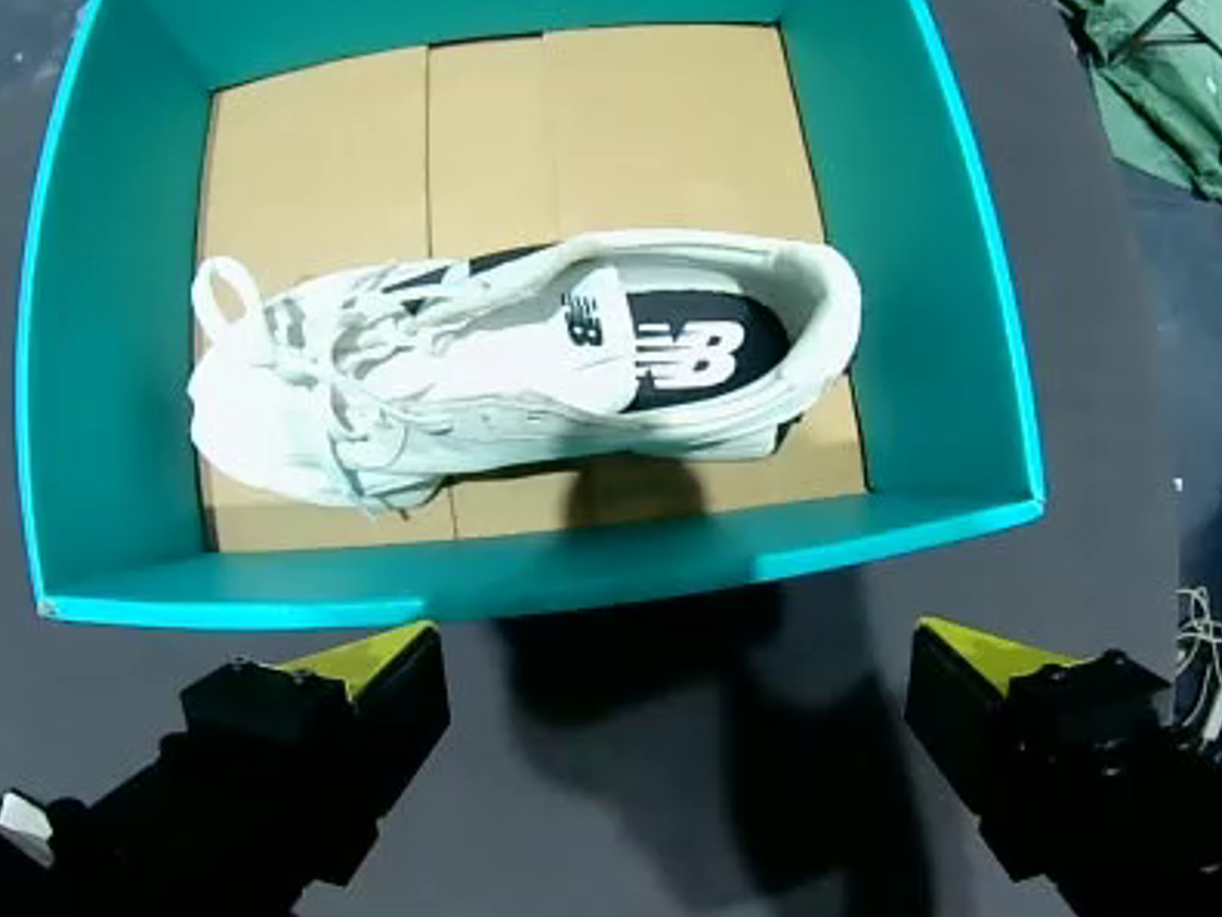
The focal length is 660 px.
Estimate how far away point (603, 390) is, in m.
0.231
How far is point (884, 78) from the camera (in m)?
0.257
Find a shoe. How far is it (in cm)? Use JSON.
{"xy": [365, 384], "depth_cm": 22.3}
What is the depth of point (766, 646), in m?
0.321
